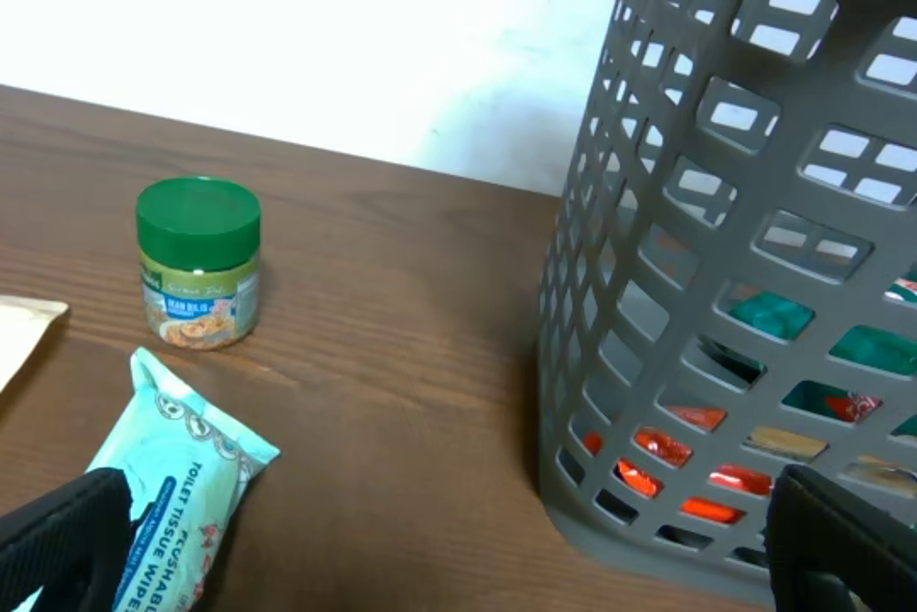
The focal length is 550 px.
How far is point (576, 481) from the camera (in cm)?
26.9
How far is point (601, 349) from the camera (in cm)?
24.8
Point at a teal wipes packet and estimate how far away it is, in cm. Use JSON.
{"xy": [189, 456], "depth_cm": 22.4}
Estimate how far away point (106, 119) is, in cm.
55.8
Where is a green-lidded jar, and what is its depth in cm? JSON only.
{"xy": [197, 211], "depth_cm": 29.7}
